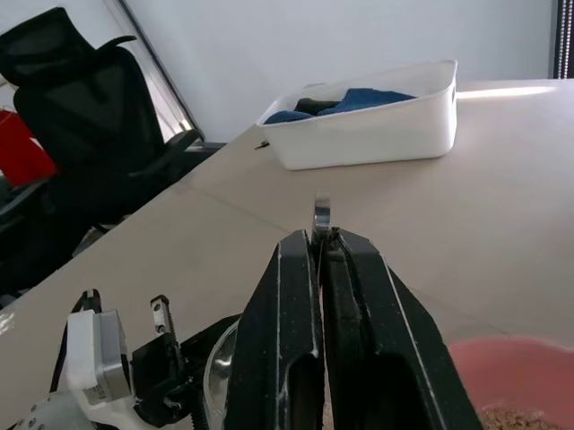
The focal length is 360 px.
more distant: the spot at column 48, row 279 or the spot at column 506, row 397 = The spot at column 48, row 279
farther one between the spot at column 308, row 297 and the spot at column 493, row 413 = The spot at column 493, row 413
the spot at column 101, row 396 range from camera = 0.17 meters
the spot at column 326, row 275 distance to camera = 0.07 meters
estimated 3D distance, the spot at column 48, row 279 to the spot at column 326, row 275 = 0.68 meters
the spot at column 174, row 377 observed depth = 0.19 meters
